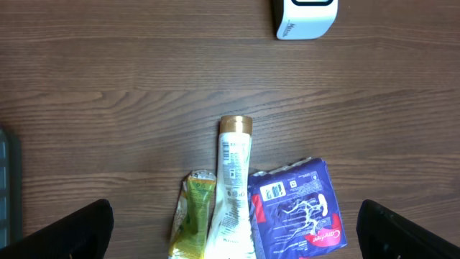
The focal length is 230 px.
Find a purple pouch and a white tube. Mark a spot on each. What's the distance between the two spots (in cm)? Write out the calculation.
Purple pouch: pixel (296, 219), depth ~ 31.0 cm
White tube: pixel (228, 244), depth ~ 31.6 cm
Gap across the image ~ 9.8 cm
Depth gap = 31.6 - 31.0 = 0.6 cm
Straight-line distance = sqrt(gap across the image**2 + depth gap**2) = sqrt(9.8**2 + 0.6**2) = 9.8 cm
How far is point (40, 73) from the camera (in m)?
0.35
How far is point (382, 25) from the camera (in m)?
0.44
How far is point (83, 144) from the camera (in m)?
0.34
